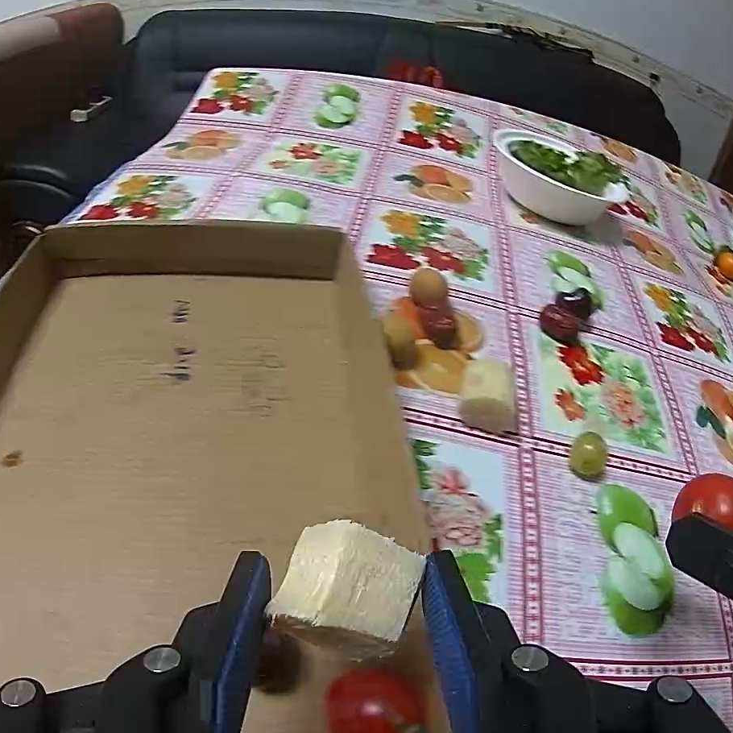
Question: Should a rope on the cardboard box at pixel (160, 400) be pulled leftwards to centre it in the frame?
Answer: no

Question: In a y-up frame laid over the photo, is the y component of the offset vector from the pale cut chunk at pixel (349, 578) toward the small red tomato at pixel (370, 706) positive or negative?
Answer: negative

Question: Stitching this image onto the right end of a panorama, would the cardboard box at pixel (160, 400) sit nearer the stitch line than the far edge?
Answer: yes

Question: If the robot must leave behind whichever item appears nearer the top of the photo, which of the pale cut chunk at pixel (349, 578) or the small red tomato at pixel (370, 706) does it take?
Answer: the small red tomato

